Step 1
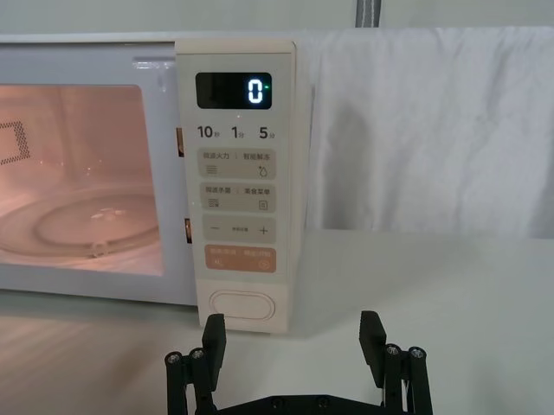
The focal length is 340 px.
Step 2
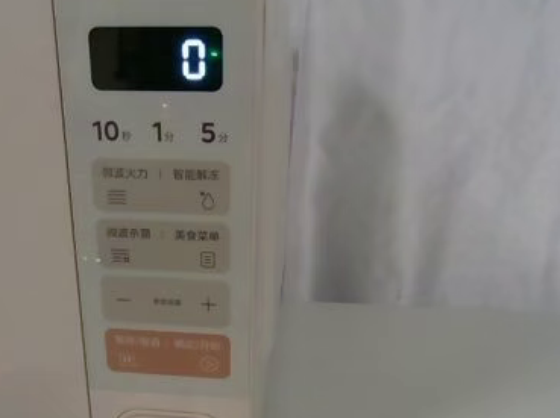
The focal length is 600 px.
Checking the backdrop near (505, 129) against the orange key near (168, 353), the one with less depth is the orange key.
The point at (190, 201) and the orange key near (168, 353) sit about 0.07 m from each other.
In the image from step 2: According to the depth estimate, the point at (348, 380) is 0.42 m from the camera.
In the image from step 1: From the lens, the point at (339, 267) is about 0.44 m away.
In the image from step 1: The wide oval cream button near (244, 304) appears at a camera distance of 0.30 m.
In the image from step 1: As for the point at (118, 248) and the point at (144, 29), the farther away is the point at (144, 29).
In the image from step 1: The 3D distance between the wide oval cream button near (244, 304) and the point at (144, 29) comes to 0.66 m.
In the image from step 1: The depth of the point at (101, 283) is 0.31 m.
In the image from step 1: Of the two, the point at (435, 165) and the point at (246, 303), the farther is the point at (435, 165).
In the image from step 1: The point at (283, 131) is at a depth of 0.24 m.
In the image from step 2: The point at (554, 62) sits 0.57 m from the camera.
